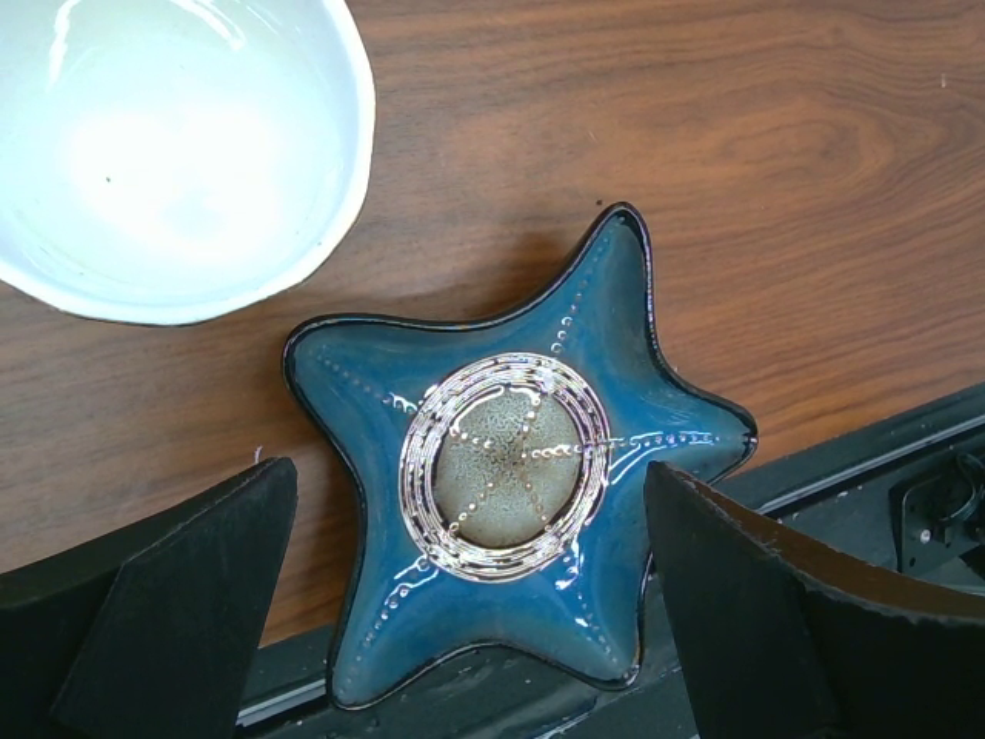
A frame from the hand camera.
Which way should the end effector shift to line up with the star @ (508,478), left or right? right
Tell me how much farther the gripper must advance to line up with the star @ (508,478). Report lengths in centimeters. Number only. 6.4
